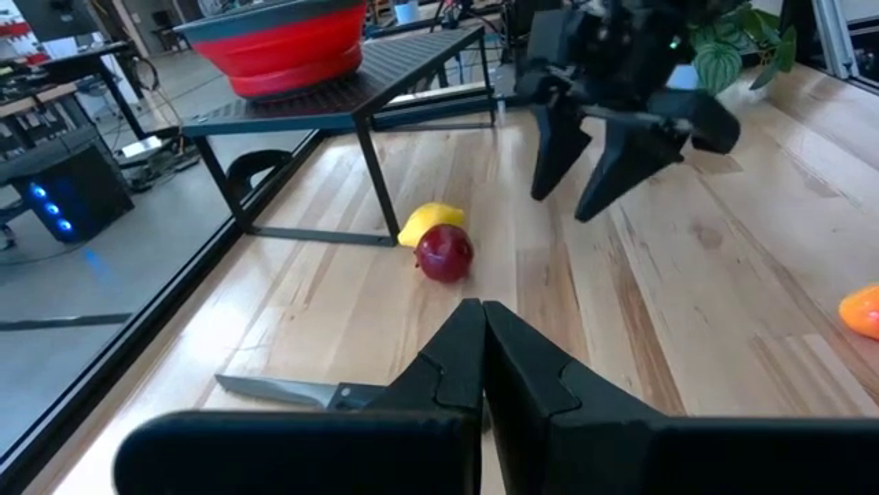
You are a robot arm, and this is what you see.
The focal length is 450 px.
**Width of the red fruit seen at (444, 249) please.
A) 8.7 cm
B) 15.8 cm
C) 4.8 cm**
C)

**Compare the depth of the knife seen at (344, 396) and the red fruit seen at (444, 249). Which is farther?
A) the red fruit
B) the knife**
A)

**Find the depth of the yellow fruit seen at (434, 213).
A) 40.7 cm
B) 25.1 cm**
A)

